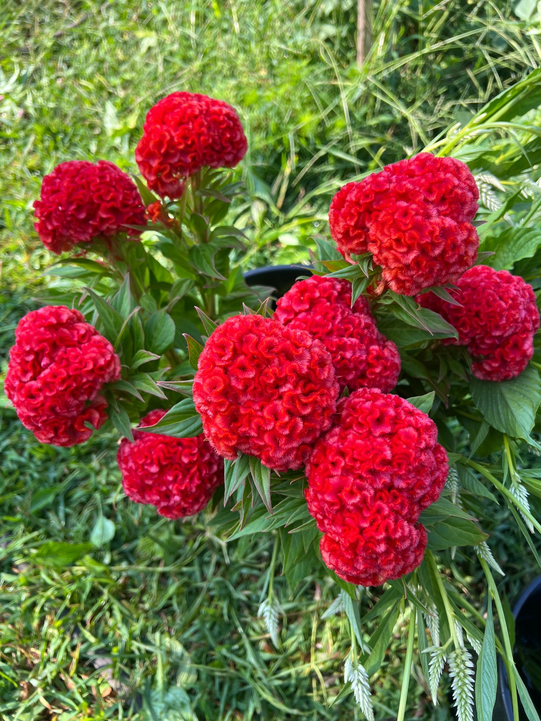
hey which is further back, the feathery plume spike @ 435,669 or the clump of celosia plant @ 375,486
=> The feathery plume spike.
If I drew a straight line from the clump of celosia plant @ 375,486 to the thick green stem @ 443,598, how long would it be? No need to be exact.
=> 127mm.
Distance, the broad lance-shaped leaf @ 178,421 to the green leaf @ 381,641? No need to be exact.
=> 206mm.
